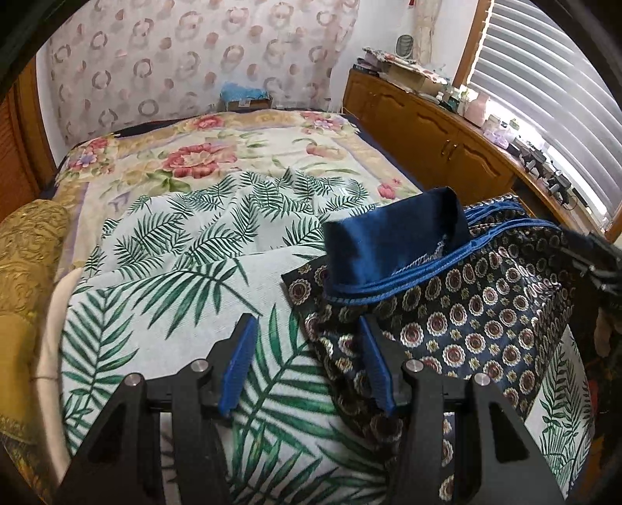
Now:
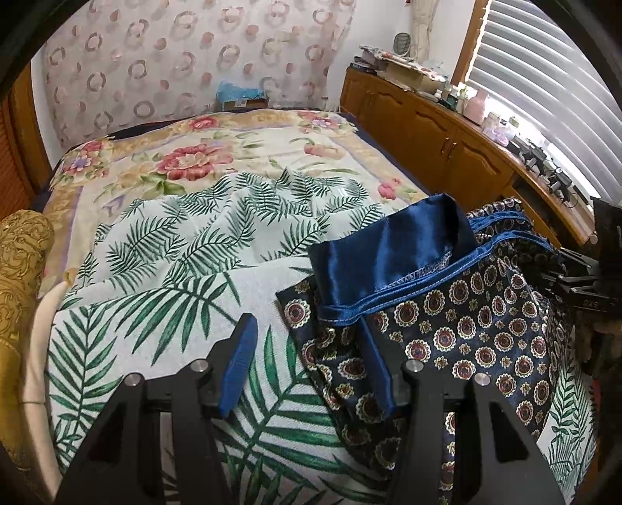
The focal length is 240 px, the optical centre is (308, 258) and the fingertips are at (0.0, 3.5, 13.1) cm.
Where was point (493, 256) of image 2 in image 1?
[486, 249]
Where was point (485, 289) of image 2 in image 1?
[476, 280]
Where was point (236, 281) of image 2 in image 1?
[244, 265]
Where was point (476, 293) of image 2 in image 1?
[467, 283]
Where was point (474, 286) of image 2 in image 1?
[465, 276]
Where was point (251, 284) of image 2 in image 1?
[259, 268]
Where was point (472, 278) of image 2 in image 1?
[464, 269]
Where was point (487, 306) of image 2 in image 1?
[478, 295]
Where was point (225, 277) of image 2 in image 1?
[235, 261]
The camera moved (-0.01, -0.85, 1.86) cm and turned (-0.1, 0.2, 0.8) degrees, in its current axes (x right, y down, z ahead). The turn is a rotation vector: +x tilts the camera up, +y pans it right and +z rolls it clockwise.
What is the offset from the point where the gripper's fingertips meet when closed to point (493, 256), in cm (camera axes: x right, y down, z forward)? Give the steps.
In image 1: (486, 249)
Lens distortion: too large to triangulate
Estimated depth ≈ 15.5 cm
Right of the camera ≈ 15.3 cm
Down from the camera ≈ -0.1 cm
From the fingertips = (right, down, depth) − fingertips = (15.3, -0.1, 15.5) − (0.0, 3.5, 13.1) = (15.3, -3.6, 2.4) cm
Is that point where the fingertips would close? no
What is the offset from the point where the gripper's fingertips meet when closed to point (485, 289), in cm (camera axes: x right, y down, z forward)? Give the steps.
In image 1: (476, 280)
Lens distortion: too large to triangulate
Estimated depth ≈ 14.4 cm
Right of the camera ≈ 13.4 cm
Down from the camera ≈ 2.4 cm
From the fingertips = (right, down, depth) − fingertips = (13.4, 2.4, 14.4) − (0.0, 3.5, 13.1) = (13.4, -1.1, 1.3) cm
Is that point where the fingertips would close? no
